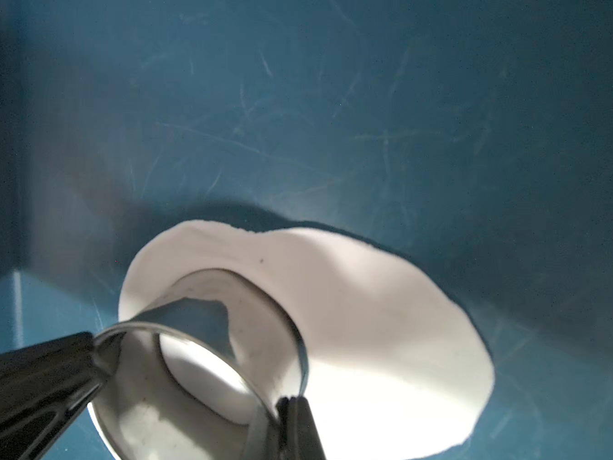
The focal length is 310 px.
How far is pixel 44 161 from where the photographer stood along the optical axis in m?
0.11

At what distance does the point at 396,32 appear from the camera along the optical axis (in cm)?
7.4

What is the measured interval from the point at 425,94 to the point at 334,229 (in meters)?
0.04

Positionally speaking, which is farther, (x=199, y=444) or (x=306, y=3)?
(x=199, y=444)

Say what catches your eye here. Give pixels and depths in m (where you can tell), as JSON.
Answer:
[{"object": "shiny steel ring", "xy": [262, 318]}, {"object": "dark blue rectangular board", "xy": [414, 109], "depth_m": 0.077}, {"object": "flattened matte white dough", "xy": [391, 347], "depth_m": 0.094}]

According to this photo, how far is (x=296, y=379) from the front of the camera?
0.10 meters

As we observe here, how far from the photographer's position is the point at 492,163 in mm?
77

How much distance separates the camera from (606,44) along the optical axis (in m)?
0.07

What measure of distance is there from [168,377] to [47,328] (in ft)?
0.23

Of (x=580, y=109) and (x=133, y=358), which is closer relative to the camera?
(x=580, y=109)

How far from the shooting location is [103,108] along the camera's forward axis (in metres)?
0.10

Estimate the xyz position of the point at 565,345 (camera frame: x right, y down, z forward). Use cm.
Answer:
(6.8, 2.9, 8.5)

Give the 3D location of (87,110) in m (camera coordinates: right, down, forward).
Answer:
(-0.074, -0.037, 0.099)

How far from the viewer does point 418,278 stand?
0.286ft

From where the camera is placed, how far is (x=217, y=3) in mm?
80

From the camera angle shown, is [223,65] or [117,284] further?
[117,284]

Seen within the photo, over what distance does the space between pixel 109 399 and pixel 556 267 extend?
14.0 centimetres

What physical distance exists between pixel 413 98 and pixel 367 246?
3.7 centimetres
